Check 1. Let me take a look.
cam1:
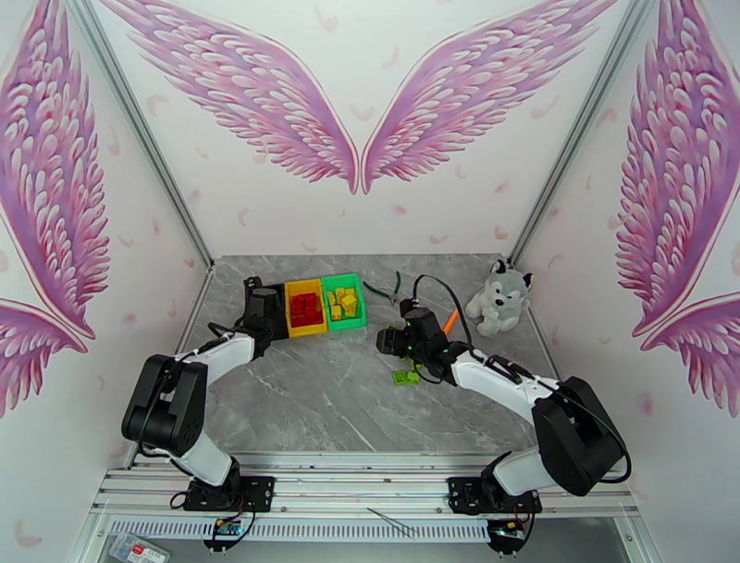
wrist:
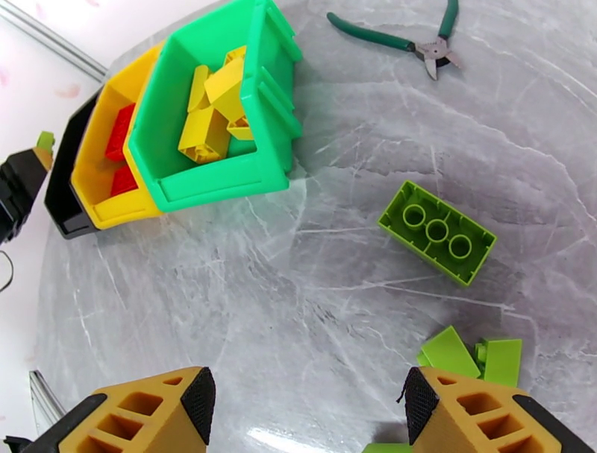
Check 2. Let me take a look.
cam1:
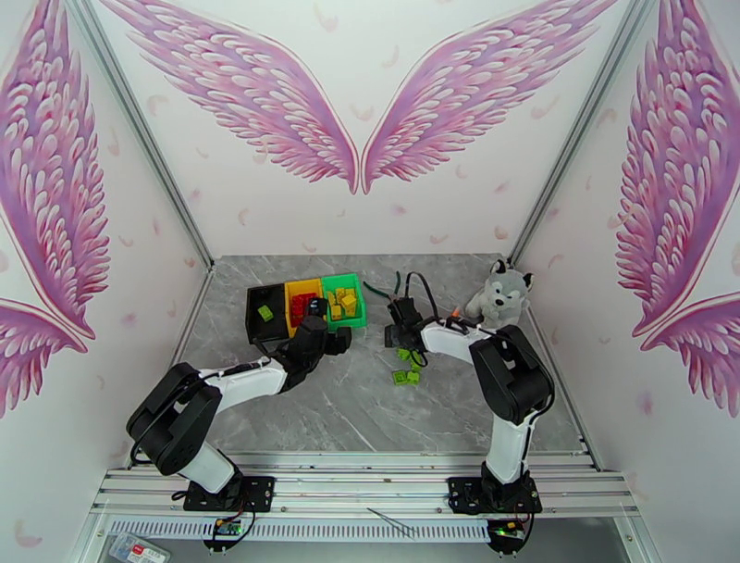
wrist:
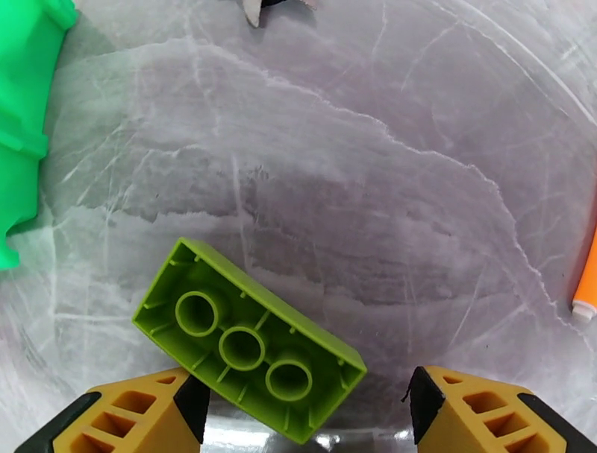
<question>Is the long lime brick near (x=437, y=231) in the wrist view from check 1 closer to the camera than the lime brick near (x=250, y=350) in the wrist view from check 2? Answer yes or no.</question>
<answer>No</answer>
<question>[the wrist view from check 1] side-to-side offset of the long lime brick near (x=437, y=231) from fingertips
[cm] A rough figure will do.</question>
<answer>right 7</answer>
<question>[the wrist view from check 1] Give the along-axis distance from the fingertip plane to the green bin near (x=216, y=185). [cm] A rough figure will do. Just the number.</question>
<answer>15</answer>
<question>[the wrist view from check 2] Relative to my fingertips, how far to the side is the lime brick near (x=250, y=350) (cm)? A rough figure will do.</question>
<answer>left 2</answer>
